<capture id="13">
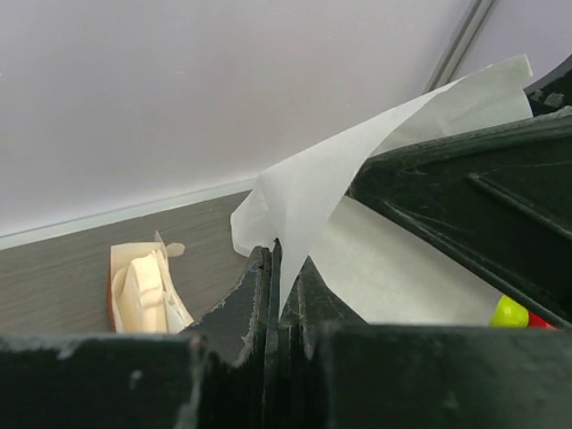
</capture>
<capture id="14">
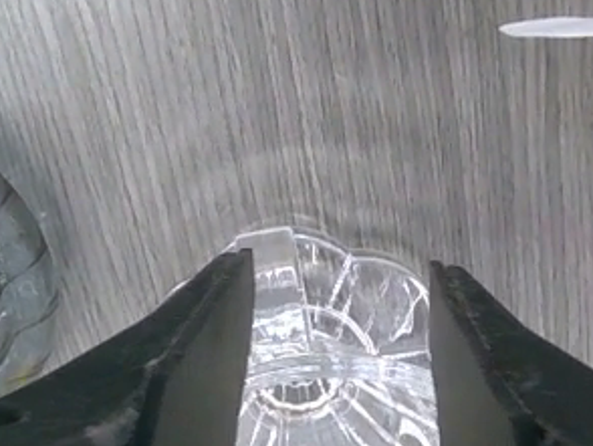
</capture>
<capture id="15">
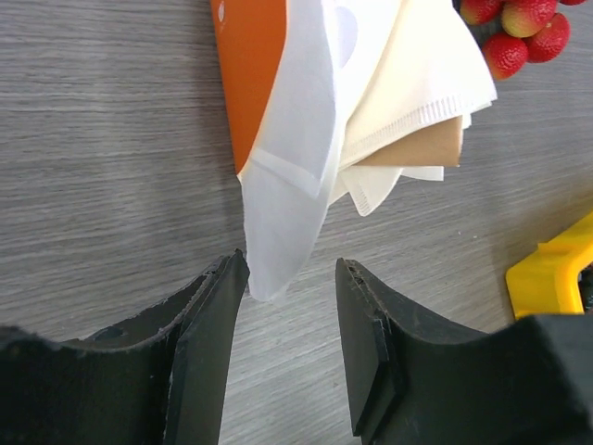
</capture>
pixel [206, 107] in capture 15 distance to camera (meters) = 0.207
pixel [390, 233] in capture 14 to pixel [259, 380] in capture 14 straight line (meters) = 0.066
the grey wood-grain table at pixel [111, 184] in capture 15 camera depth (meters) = 0.181
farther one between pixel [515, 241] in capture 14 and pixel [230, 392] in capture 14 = pixel [515, 241] in capture 14
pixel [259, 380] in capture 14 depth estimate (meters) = 0.264
